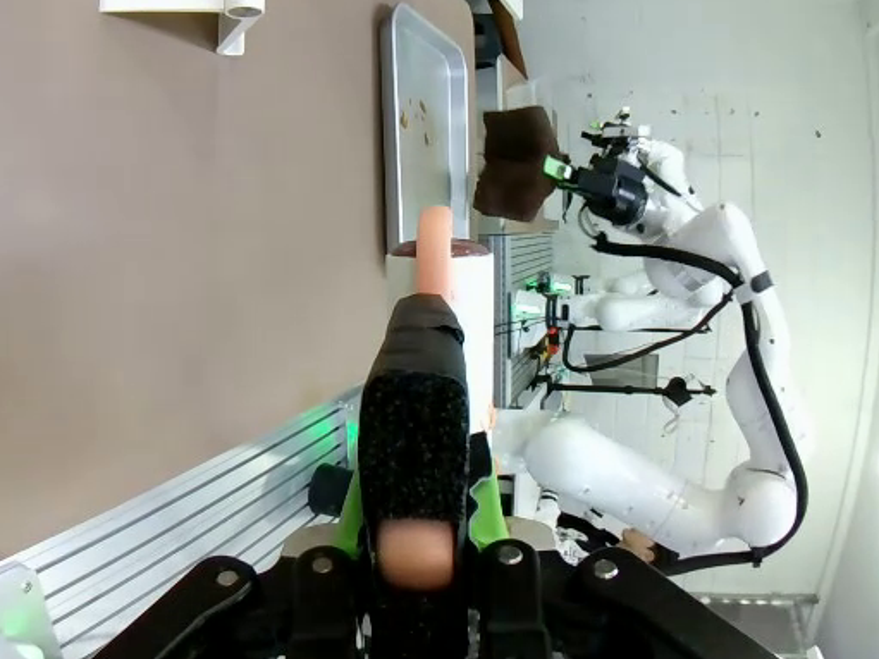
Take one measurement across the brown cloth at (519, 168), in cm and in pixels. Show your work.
Real span ≈ 15.4 cm
Endpoints: (514, 218), (527, 107)
Span in the image = sqrt((527 - 514)^2 + (218 - 107)^2) = 112 px
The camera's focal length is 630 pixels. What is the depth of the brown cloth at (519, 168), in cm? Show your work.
Distance from the camera = focal length * real span / span in the image = 630 * 15.4 / 112 = 86.6 cm
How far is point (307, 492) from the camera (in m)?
0.896
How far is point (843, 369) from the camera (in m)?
2.995
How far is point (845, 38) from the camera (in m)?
2.772
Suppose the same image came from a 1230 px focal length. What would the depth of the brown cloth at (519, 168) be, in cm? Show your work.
Distance from the camera = focal length * real span / span in the image = 1230 * 15.4 / 112 = 169.1 cm
